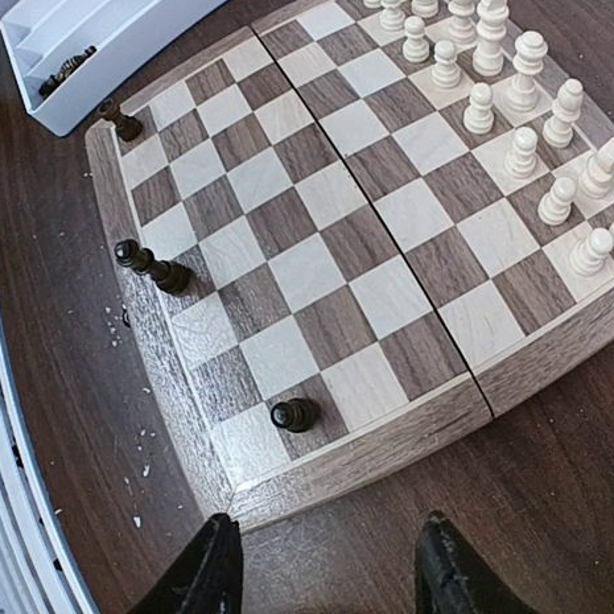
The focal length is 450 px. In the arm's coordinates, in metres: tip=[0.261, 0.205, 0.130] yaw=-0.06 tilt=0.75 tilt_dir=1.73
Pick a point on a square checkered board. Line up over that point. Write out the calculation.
Square checkered board: at (303, 304)
Going straight down, the gripper lands at: (373, 486)
Offset right in the image ≈ -0.029 m
Offset up in the image ≈ 0.083 m
Image right, in the arm's axes = (cos(yaw), sin(yaw)) = (cos(-0.06), sin(-0.06)) = (0.998, -0.060)
Image up, in the arm's axes = (-sin(yaw), cos(yaw)) = (0.060, 0.998)
Move = offset right · image right + offset up · image up = -0.029 · (0.998, -0.060) + 0.083 · (0.060, 0.998) = (-0.024, 0.085) m
New position = tip + move = (0.261, 0.205) + (-0.024, 0.085) = (0.237, 0.290) m
Distance to move = √((-0.024)² + 0.085²) = 0.088 m
Lined up before the move (within 0.02 m)? 0.088 ≥ 0.02, so no
